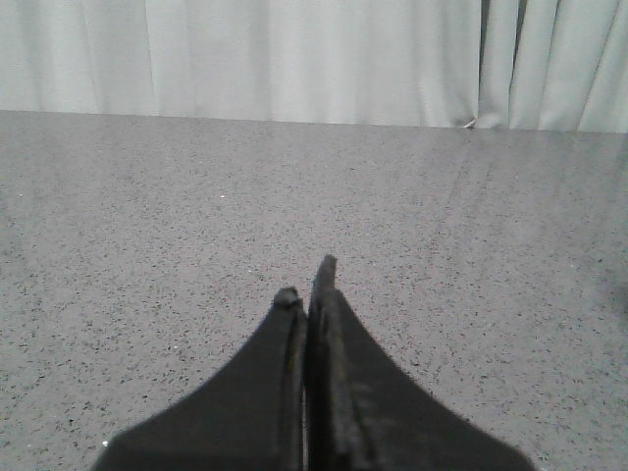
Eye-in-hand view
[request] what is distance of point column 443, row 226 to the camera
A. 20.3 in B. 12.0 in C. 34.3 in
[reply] A.
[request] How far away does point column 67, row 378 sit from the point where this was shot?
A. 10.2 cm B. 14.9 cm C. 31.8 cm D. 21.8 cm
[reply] C.
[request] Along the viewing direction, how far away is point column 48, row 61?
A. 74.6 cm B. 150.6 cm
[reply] A.
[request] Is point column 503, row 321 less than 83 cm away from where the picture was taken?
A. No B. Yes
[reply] B.
